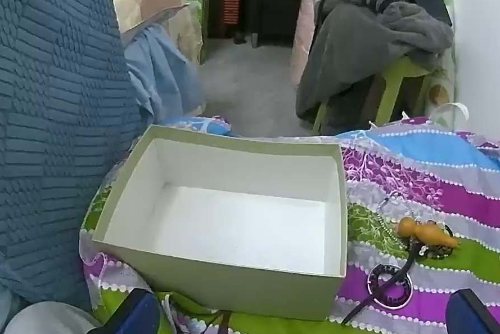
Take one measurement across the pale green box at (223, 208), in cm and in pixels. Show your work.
Real size ≈ 20.0 cm
Edges: (214, 308), (230, 137)
Size in pixels = √((230 - 214)² + (308 - 137)²) = 172 px
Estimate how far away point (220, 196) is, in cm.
48.2
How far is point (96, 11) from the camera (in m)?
0.34
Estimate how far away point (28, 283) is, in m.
0.25
